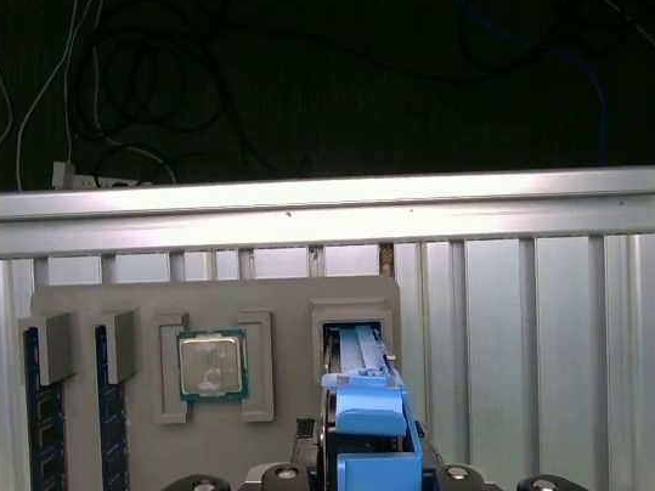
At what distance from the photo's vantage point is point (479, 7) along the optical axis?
1.11 metres

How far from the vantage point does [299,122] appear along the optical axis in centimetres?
112.4

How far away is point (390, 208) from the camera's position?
0.28 m

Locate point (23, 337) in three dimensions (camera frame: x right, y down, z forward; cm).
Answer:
(-15.6, 4.7, 24.7)

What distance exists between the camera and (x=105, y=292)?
272mm

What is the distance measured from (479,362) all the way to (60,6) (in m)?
1.31

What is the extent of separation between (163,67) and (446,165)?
2.308 feet

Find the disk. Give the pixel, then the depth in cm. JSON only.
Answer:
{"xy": [366, 399], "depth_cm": 12.9}

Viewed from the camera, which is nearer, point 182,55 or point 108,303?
point 108,303

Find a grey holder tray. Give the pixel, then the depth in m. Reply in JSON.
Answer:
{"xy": [276, 303], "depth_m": 0.269}

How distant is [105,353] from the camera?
0.824ft

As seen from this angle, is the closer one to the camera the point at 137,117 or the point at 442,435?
the point at 442,435

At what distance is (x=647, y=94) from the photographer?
3.636 ft

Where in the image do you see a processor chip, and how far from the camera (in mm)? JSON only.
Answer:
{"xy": [213, 363], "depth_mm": 257}

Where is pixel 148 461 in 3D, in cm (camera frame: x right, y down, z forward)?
(-10.2, 12.3, 27.1)

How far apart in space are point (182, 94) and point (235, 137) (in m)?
0.16

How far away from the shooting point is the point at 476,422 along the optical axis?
27.5 centimetres

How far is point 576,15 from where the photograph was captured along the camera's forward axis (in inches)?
43.61

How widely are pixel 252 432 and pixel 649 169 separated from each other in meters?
0.27

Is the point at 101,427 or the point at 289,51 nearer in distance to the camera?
the point at 101,427
